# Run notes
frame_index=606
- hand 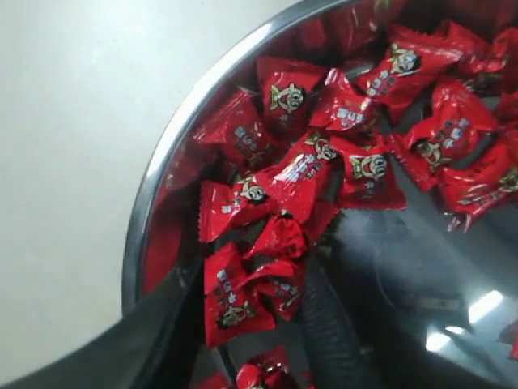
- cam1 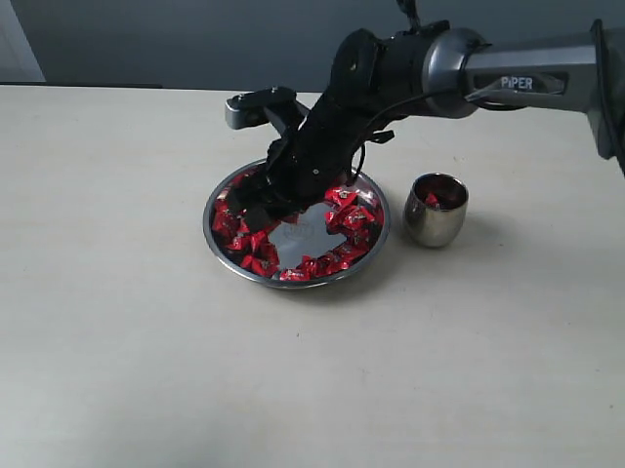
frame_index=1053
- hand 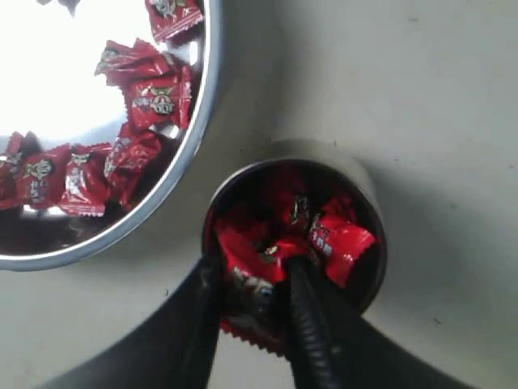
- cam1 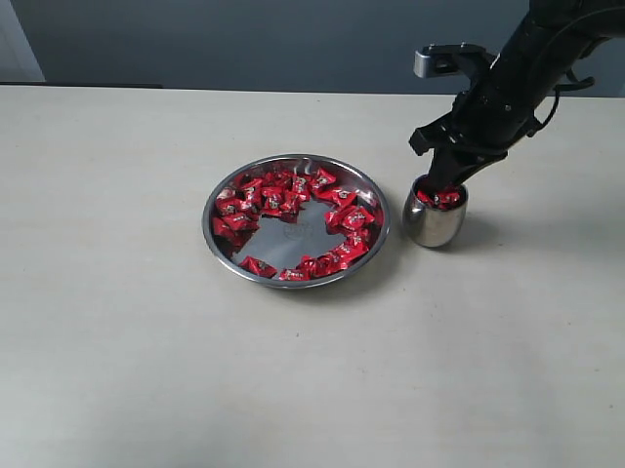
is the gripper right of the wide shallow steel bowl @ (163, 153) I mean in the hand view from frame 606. Yes
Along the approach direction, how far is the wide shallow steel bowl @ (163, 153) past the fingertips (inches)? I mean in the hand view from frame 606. Around 2 inches
